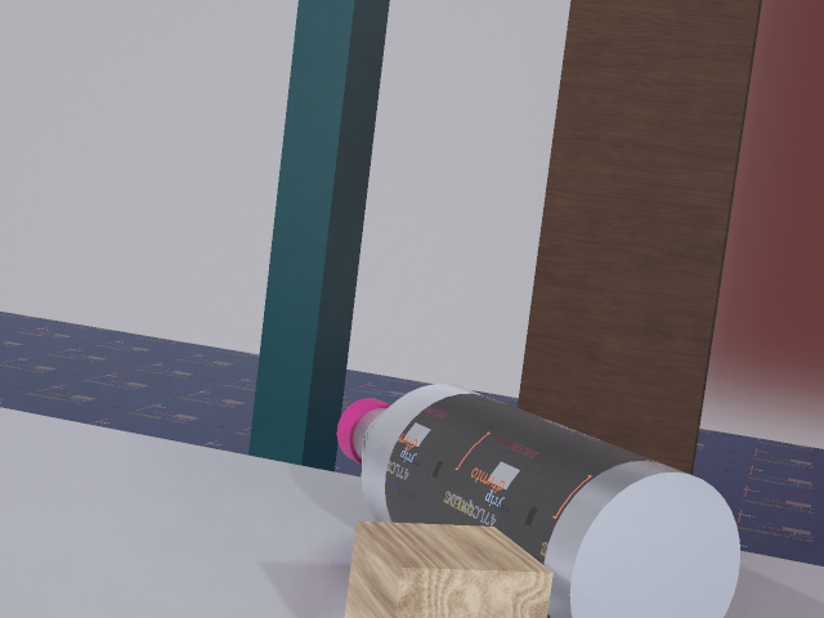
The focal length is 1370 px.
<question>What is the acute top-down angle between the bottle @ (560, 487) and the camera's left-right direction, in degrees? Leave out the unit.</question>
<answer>61</answer>
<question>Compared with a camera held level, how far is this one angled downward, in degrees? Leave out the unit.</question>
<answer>6</answer>
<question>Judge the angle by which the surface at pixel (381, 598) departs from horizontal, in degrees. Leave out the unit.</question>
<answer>90</answer>
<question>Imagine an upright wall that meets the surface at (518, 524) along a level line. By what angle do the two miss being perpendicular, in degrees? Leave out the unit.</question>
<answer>76</answer>
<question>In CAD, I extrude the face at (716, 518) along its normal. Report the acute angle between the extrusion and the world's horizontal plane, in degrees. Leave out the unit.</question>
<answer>0</answer>
